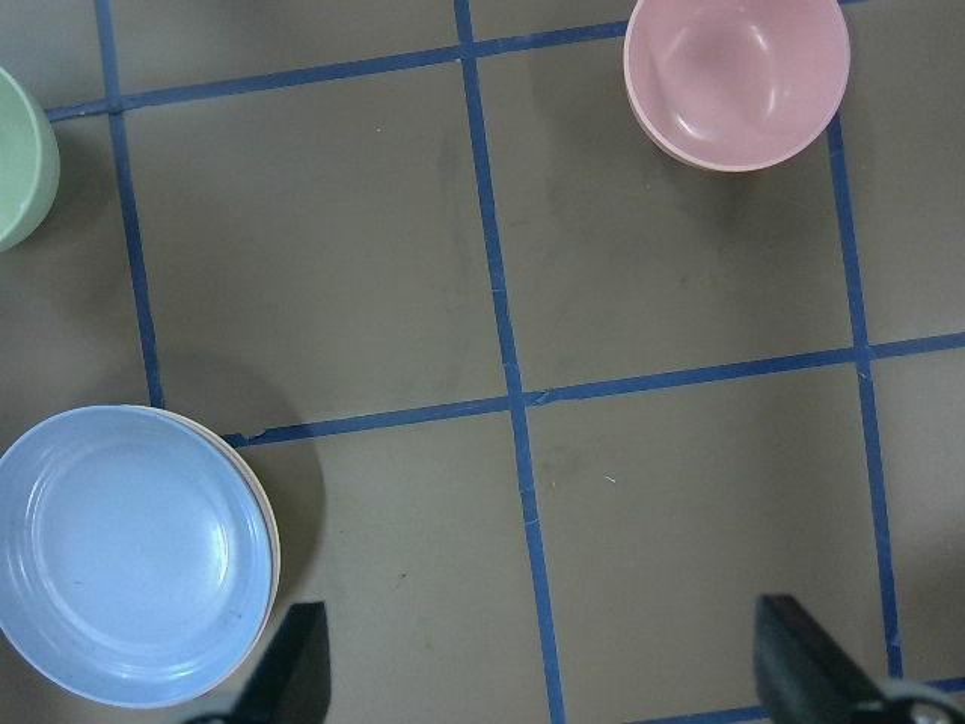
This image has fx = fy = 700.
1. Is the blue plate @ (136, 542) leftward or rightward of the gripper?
left
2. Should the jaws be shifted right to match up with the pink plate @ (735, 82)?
yes
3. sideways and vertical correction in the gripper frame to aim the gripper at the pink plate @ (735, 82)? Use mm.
right 152, then up 208
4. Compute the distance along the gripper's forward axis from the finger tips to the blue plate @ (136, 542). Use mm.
310
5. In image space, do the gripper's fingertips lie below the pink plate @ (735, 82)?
yes
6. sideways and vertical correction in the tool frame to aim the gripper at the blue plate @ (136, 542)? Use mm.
left 252, then down 101
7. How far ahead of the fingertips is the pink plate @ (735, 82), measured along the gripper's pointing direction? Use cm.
33.0
